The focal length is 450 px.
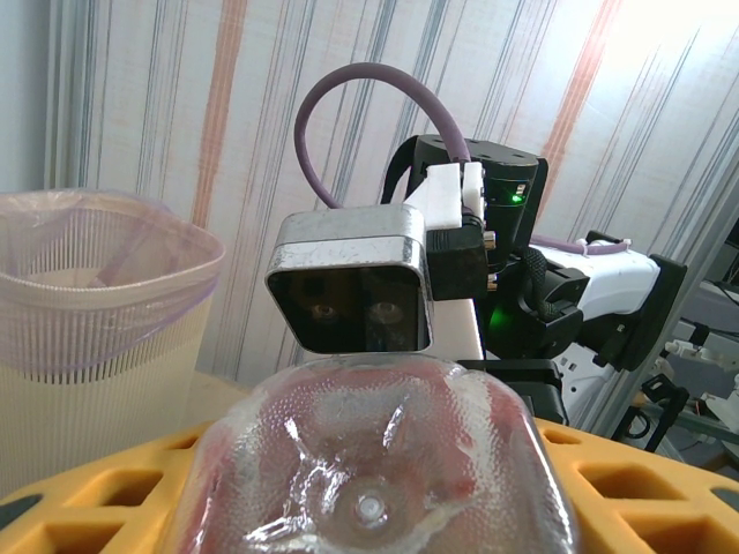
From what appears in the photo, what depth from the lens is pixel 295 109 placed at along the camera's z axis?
0.70m

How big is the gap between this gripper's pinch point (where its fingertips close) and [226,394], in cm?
72.0

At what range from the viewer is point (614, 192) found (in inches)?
26.60

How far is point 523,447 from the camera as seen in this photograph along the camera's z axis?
0.07 m

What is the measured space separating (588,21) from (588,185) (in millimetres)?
226

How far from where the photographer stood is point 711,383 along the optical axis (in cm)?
113.2

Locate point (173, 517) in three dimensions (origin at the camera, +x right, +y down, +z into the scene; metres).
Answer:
(-0.026, 0.033, 0.061)

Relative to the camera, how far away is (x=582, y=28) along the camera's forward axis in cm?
61.8

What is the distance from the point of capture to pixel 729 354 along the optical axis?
768 mm

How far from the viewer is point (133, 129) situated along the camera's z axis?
0.75m

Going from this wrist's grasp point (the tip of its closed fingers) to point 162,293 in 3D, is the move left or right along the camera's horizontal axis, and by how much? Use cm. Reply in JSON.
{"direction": "left", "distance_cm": 19.5}

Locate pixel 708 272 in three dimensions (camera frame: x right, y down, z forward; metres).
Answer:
(0.578, -0.002, 0.749)

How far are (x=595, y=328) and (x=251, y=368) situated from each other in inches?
24.35

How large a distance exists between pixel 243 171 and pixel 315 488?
73.9 cm

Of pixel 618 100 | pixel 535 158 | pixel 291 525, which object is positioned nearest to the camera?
pixel 291 525

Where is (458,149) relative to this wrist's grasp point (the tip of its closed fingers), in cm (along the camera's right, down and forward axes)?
(3.5, -8.2, 7.7)

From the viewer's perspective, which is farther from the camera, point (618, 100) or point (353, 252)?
point (618, 100)

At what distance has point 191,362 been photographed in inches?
21.70

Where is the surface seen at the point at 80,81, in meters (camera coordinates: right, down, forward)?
(-0.469, -0.318, 0.734)

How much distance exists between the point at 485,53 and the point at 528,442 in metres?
0.69

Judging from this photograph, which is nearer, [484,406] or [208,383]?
[484,406]

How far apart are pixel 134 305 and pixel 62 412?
12.5 cm

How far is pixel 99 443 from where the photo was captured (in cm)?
46.8

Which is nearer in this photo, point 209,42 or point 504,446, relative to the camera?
point 504,446

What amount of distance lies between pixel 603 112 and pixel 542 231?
19.0 centimetres

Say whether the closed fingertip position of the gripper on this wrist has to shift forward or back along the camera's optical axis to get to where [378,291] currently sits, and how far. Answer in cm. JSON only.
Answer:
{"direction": "forward", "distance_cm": 2.2}

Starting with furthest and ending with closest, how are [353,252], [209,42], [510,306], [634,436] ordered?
[634,436]
[209,42]
[510,306]
[353,252]
